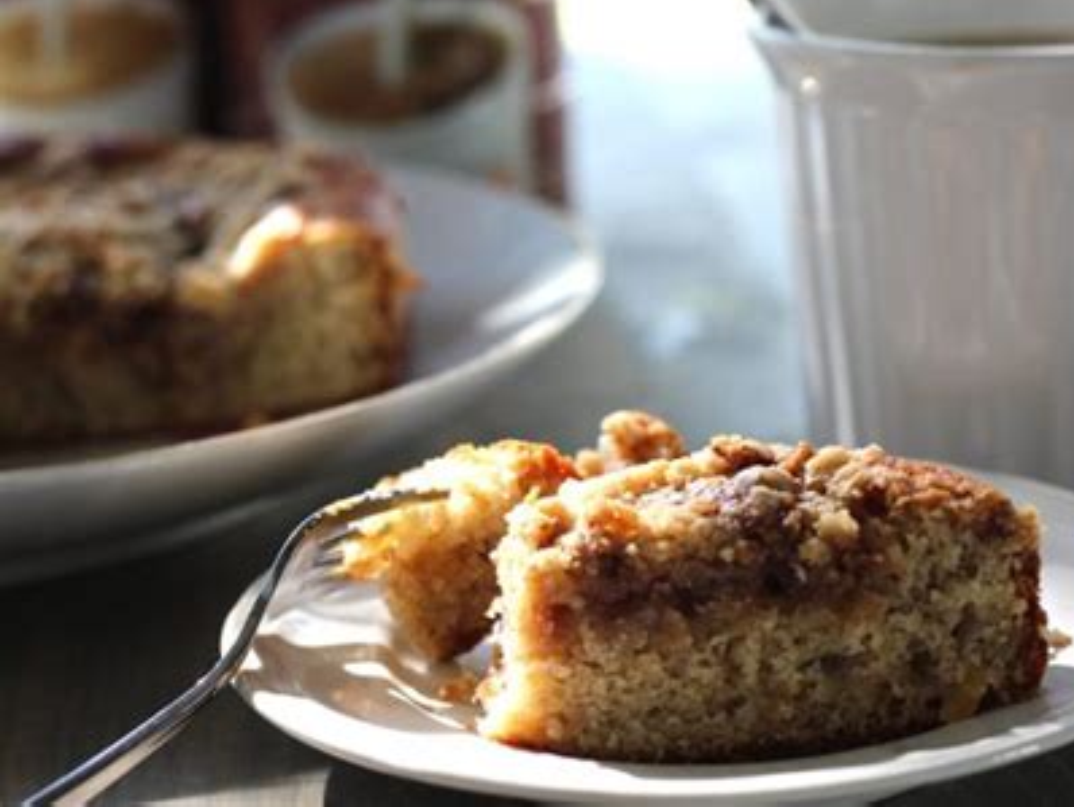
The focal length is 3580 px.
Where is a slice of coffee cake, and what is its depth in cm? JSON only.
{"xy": [762, 605], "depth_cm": 55.9}
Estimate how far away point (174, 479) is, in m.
0.675
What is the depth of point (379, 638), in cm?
61.9
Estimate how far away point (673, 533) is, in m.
0.561
